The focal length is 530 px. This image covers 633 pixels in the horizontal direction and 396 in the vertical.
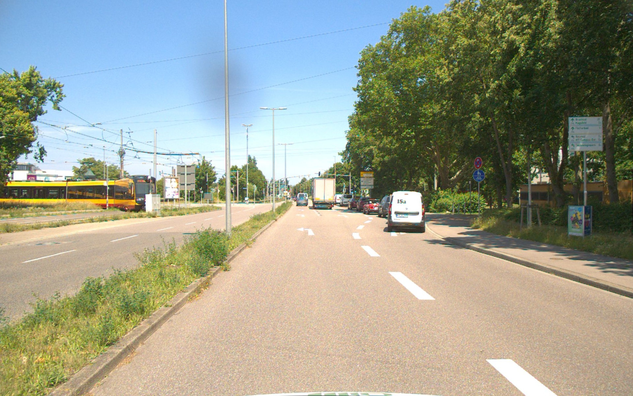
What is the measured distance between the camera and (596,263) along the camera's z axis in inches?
469

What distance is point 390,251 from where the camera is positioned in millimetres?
15793

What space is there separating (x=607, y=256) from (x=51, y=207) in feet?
188

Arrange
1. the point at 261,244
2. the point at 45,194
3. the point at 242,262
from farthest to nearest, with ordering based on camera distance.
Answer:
the point at 45,194
the point at 261,244
the point at 242,262

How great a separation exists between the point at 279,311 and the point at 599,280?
20.6 feet

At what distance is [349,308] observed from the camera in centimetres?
749

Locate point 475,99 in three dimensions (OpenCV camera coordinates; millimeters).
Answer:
(9930, -5814, 34268)

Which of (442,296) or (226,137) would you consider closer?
(442,296)

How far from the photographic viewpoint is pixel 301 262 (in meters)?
12.6

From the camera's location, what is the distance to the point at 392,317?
6.90 metres

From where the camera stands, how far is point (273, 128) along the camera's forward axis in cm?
4618

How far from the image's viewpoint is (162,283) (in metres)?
8.24

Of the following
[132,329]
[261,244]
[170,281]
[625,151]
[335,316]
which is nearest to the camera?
[132,329]

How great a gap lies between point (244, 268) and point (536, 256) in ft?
24.6

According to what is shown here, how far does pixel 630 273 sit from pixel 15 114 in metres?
51.1

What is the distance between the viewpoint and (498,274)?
36.7 feet

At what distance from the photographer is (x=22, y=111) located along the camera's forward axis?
2129 inches

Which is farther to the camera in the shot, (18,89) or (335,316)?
(18,89)

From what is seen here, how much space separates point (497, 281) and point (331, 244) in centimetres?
839

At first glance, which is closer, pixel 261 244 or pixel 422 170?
pixel 261 244

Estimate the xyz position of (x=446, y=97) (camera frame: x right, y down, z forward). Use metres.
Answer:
(8.20, -6.09, 35.01)

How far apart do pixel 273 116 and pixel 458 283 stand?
37814 mm

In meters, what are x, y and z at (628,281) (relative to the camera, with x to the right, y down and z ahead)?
(5.49, 1.48, 9.53)
